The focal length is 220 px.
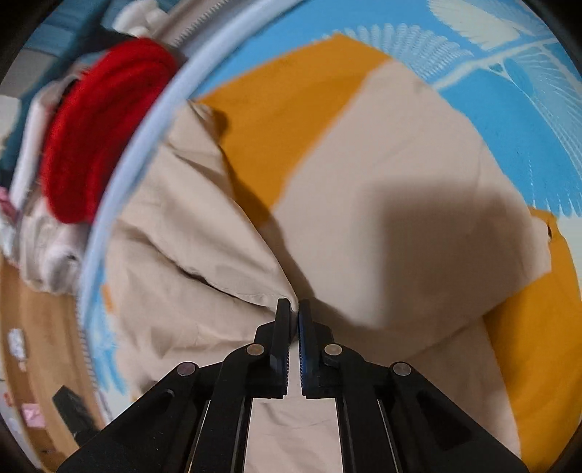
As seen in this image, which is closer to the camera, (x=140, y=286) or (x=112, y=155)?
(x=140, y=286)

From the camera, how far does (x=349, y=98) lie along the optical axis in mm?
139

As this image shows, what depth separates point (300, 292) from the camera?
140mm

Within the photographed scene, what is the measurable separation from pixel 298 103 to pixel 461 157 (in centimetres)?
13.2

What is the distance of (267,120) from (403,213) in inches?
5.31

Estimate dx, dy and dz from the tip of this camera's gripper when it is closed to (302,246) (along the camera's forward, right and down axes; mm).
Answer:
(13, 6, -37)

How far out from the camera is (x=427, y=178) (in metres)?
0.11

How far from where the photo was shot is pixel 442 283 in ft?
0.33

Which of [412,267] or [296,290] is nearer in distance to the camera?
[412,267]

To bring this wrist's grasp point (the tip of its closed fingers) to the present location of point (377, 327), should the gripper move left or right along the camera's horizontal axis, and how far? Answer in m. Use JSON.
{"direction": "right", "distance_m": 0.047}

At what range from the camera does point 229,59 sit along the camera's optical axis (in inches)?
10.22

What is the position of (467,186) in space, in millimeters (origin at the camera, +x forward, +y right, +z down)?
(96, 102, -35)

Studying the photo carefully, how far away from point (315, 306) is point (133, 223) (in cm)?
23.7

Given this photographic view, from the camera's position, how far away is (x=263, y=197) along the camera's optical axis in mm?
160

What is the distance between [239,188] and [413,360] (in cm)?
16.9

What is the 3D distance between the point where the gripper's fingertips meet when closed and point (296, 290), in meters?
0.01

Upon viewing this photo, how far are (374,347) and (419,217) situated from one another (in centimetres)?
7.7

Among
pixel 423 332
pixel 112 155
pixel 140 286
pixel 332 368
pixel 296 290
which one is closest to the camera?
pixel 332 368

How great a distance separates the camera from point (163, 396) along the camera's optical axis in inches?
2.15

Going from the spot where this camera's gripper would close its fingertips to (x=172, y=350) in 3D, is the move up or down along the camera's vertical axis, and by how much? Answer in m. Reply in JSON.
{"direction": "down", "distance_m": 0.071}

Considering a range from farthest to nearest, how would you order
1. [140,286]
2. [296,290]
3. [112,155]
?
[112,155] > [140,286] > [296,290]

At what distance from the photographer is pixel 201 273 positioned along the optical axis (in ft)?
0.56

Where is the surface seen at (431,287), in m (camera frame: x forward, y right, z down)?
(0.102, 0.075, 0.022)

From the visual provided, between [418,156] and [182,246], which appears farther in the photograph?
[182,246]

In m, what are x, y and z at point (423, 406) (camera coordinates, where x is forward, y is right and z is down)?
(0.051, 0.044, 0.053)

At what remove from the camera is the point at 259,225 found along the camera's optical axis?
158 millimetres

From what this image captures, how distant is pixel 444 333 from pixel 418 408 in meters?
0.06
